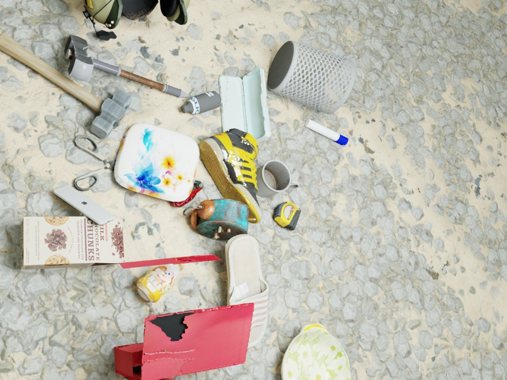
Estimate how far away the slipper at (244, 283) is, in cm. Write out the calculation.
Opposite edges: (245, 234), (250, 347)
Actual size across the view ≈ 25.5 cm
Size in pixels = √((250 − 245)² + (347 − 234)²) = 113 px
Focal length ≈ 480 px
Depth = focal length × actual size ÷ size in pixels = 480 × 25.5 ÷ 113 = 108.3 cm
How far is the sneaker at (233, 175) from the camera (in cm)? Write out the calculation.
Opposite edges: (244, 131), (248, 221)
Actual size across the view ≈ 22.1 cm
Size in pixels = √((248 − 244)² + (221 − 131)²) = 90 px
Depth = focal length × actual size ÷ size in pixels = 480 × 22.1 ÷ 90 = 117.9 cm
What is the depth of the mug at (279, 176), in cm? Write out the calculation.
Opposite edges: (257, 184), (298, 184)
Actual size across the view ≈ 10.4 cm
Size in pixels = 298 − 257 = 41 px
Depth = focal length × actual size ÷ size in pixels = 480 × 10.4 ÷ 41 = 121.8 cm
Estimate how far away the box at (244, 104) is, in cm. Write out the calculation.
Opposite edges: (255, 69), (262, 140)
Actual size across the view ≈ 18.6 cm
Size in pixels = √((262 − 255)² + (140 − 69)²) = 71 px
Depth = focal length × actual size ÷ size in pixels = 480 × 18.6 ÷ 71 = 125.7 cm
